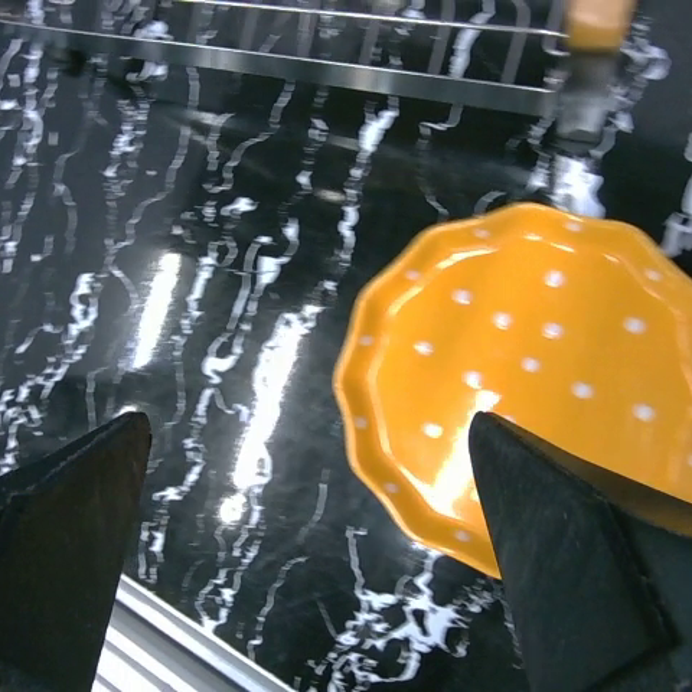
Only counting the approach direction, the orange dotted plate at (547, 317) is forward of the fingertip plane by 0.126 m.
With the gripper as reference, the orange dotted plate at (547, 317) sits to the right.
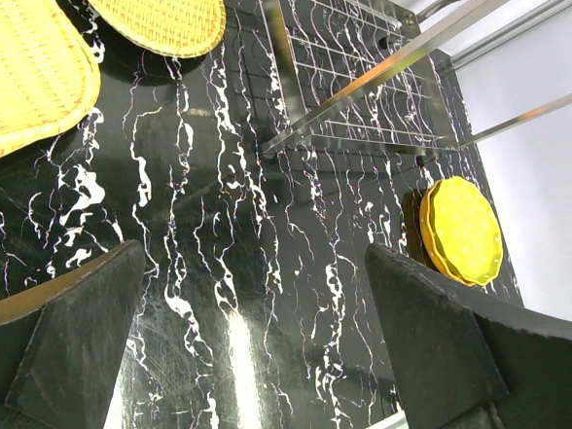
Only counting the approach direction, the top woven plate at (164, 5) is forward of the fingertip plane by 0.373 m.
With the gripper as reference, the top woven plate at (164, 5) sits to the left.
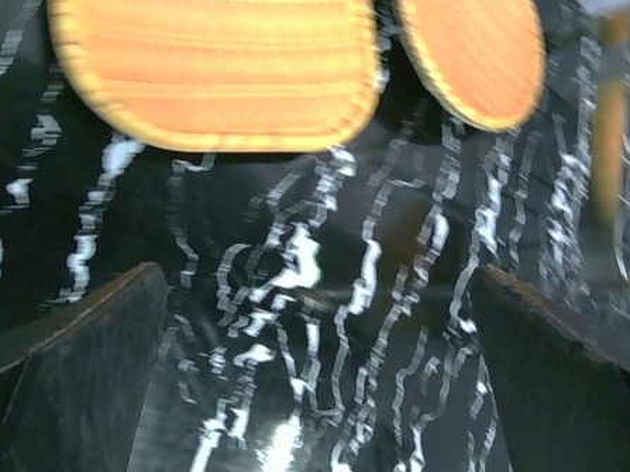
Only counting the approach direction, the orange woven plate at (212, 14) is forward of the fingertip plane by 0.213 m.
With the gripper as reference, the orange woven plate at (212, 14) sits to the left.
